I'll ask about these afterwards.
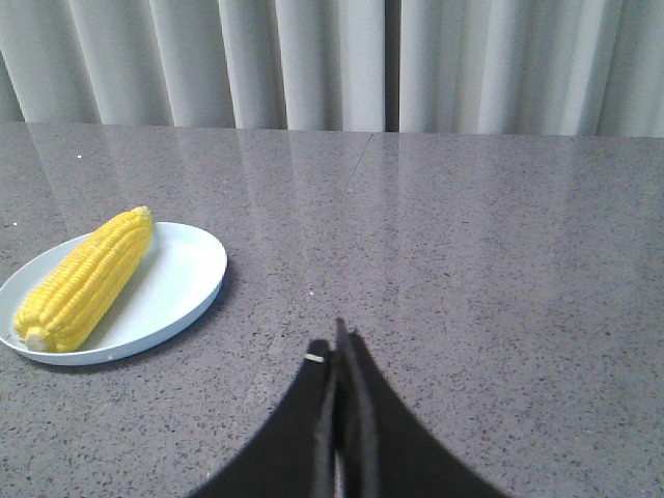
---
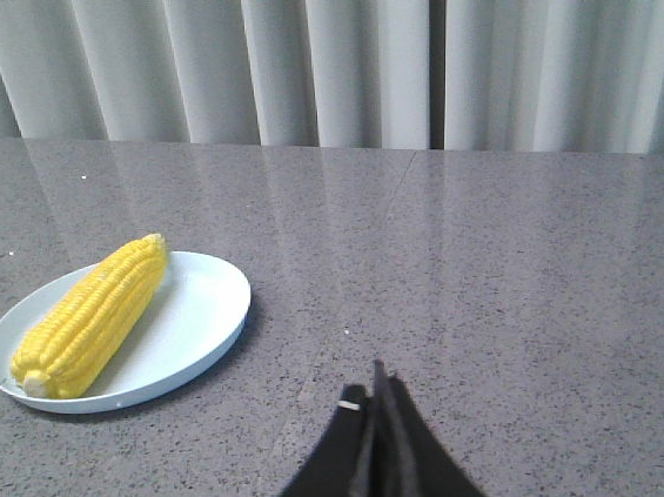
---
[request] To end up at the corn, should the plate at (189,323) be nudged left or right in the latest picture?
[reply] left
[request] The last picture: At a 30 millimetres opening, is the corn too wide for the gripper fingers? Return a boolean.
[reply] True
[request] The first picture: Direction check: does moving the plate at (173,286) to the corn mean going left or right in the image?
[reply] left
